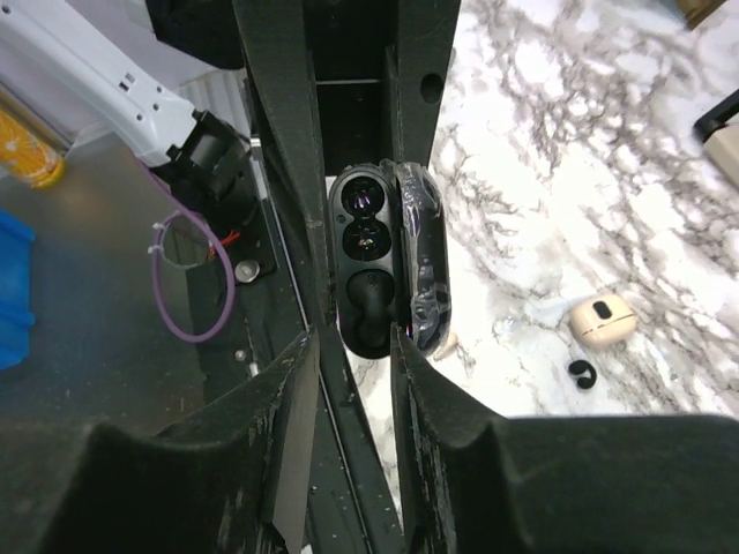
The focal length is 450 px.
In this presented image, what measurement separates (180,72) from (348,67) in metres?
0.647

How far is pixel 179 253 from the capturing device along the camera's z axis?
568 mm

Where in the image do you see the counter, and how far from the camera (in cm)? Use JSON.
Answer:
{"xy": [554, 139], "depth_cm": 53.3}

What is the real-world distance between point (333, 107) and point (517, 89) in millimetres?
479

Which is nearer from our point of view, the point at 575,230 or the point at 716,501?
the point at 716,501

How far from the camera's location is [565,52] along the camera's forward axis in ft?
1.928

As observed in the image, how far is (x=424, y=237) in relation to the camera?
13.9 cm

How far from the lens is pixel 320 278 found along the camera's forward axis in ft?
0.528

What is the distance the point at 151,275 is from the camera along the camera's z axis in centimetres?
56.0

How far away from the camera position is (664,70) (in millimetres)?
544

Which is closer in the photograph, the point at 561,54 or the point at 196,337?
the point at 196,337

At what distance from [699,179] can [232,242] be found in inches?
20.74

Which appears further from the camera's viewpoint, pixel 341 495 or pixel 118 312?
pixel 118 312

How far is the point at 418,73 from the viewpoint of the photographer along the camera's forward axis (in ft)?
0.492

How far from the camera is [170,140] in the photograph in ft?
1.388

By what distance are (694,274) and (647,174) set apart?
122 mm

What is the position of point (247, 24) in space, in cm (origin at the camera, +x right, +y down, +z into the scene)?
(-3.8, -7.7, 13.6)

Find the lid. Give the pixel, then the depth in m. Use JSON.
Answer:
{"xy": [422, 260], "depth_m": 0.139}

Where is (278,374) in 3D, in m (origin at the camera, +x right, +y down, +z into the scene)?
(-0.021, 0.022, 0.103)
